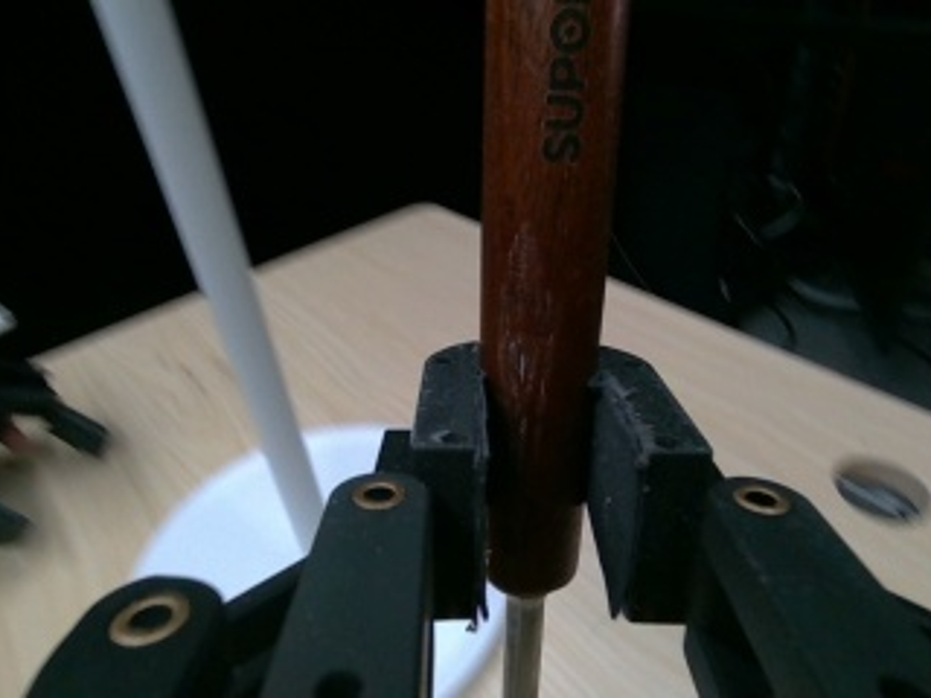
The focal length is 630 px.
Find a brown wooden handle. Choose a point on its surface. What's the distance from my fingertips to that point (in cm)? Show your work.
Where the fingertips would meet: at (520, 385), depth ≈ 11.2 cm
Brown wooden handle: at (554, 56), depth ≈ 7.4 cm
Ahead = object depth - fingertip depth = 7.4 - 11.2 = -3.8 cm
Right of the fingertips ≈ 0.1 cm
Down from the fingertips ≈ -4.1 cm
Distance = √(ahead² + right² + down²) = √((-3.8)² + 0.1² + (-4.1)²) = 5.6 cm
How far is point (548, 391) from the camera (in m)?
0.09
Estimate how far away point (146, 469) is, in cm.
41.8
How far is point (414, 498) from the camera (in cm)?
6.9
